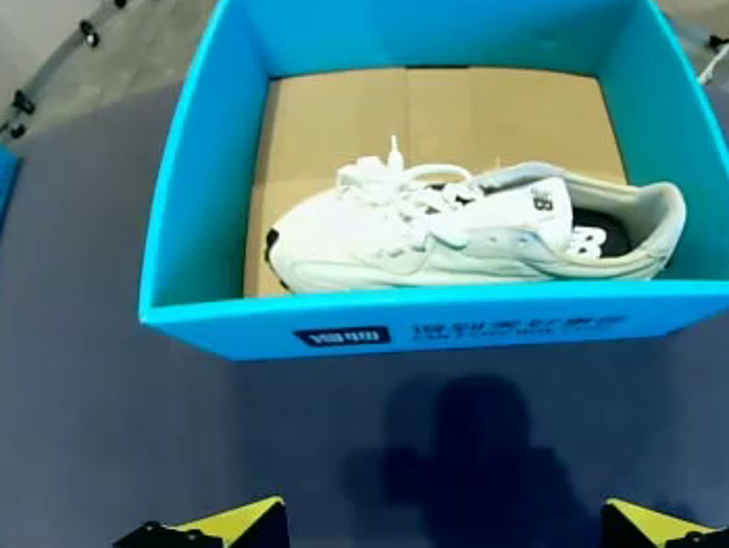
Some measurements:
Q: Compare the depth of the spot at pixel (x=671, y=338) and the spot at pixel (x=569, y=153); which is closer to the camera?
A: the spot at pixel (x=671, y=338)
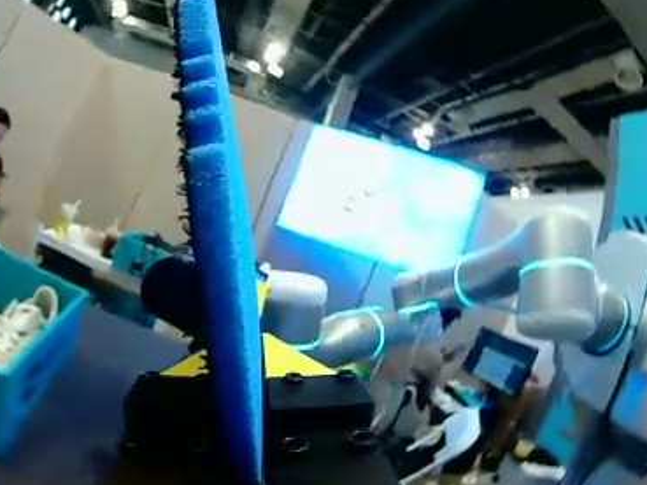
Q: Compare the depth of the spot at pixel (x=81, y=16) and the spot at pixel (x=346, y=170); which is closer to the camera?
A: the spot at pixel (x=346, y=170)
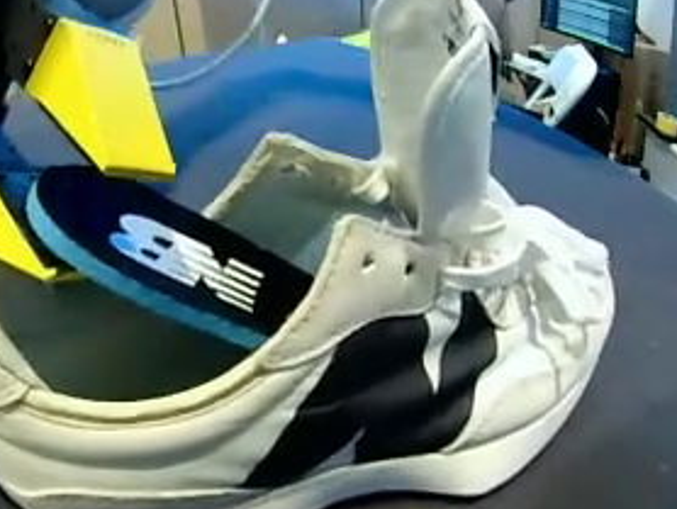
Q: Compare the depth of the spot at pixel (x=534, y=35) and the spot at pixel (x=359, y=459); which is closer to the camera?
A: the spot at pixel (x=359, y=459)
